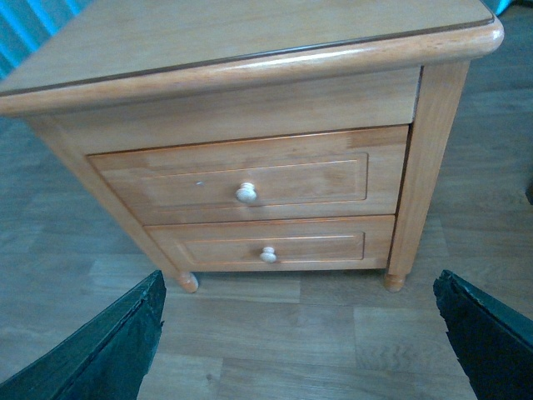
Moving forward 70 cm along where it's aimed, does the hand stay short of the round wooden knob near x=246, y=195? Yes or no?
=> No.
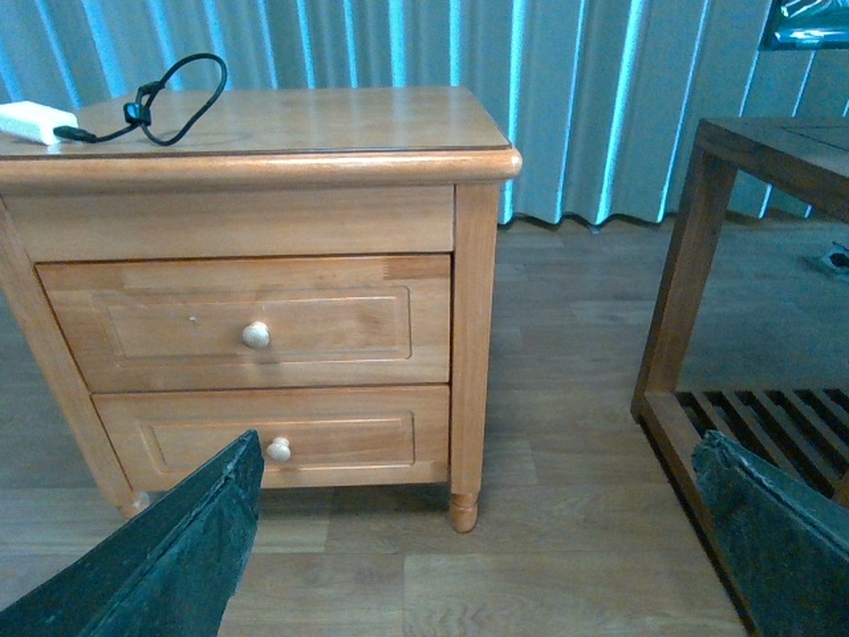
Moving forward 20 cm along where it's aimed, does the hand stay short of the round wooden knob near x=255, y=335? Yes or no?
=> Yes.
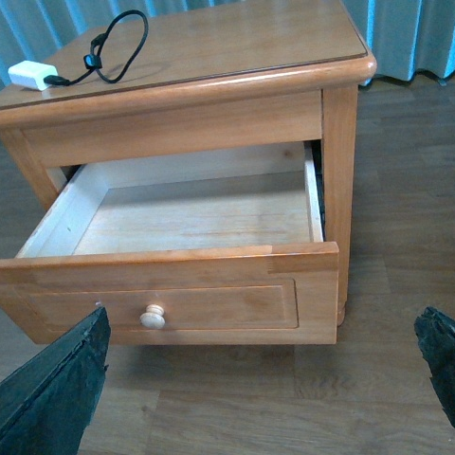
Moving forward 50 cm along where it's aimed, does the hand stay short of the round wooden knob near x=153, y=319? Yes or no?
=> No.
